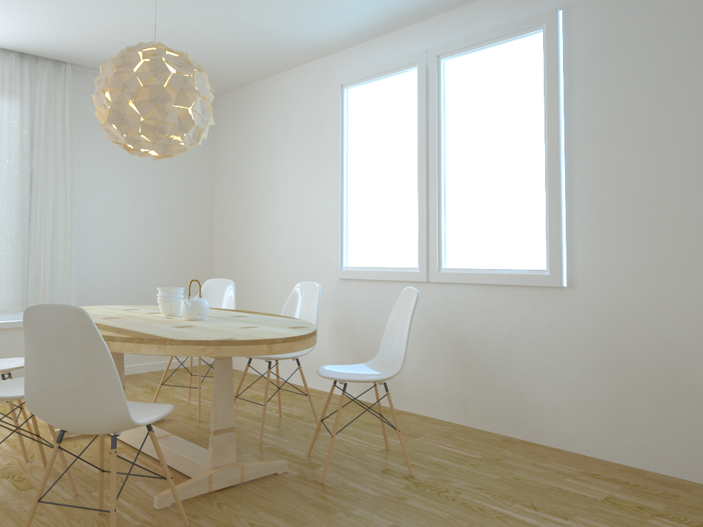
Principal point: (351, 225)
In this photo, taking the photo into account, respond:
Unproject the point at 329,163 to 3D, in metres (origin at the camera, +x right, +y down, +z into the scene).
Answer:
(-0.17, -0.49, 4.89)

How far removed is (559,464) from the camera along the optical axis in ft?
10.2

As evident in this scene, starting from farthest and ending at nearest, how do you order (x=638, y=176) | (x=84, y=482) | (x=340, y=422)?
1. (x=340, y=422)
2. (x=638, y=176)
3. (x=84, y=482)

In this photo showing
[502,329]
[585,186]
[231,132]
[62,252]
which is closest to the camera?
[585,186]

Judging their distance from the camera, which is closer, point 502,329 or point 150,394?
point 502,329

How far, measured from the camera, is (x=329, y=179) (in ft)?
16.0

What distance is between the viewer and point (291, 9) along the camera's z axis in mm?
4031

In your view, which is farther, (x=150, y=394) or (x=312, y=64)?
(x=312, y=64)

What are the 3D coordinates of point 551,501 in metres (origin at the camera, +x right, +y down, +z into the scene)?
(0.87, 1.20, 2.64)

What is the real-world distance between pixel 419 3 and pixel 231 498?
3.08m

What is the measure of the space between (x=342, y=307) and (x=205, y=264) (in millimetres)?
1961

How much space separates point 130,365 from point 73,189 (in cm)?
166

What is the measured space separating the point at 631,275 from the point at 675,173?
55cm

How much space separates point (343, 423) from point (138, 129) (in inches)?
86.1

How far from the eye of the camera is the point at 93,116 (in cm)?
536

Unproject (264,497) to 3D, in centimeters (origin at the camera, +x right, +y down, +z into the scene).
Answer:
(-38, 120, 267)

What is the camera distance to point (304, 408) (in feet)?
14.0

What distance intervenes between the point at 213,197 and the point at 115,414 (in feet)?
14.0

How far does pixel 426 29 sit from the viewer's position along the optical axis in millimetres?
4199

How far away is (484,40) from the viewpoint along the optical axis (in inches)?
149

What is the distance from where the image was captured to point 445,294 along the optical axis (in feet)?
13.1

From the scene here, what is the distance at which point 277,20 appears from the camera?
4.22 m
